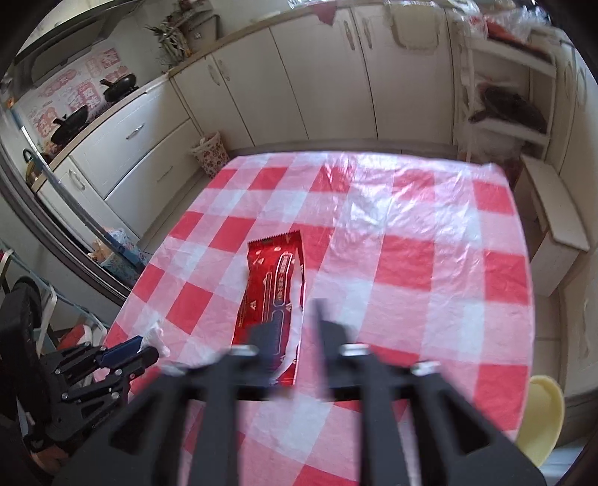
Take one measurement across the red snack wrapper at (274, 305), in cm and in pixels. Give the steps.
Actual size: about 5.8 cm
Opposite edges: (241, 301), (302, 310)
Size in pixels = sqrt((302 - 241)^2 + (310 - 301)^2) = 62 px
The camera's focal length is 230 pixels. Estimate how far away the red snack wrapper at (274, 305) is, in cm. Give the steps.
Distance = focal length * actual size / size in pixels = 230 * 5.8 / 62 = 21.5 cm
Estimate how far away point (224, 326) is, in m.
0.218
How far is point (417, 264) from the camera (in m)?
0.198
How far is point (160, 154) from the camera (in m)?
1.094
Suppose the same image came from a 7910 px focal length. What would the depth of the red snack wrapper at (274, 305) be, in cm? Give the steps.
Distance = focal length * actual size / size in pixels = 7910 * 5.8 / 62 = 740.0 cm
